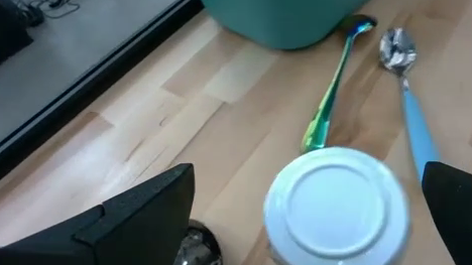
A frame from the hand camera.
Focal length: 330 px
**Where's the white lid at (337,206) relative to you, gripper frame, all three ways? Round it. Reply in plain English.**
Go 1 cm to the right, 0 cm down and 1 cm back.

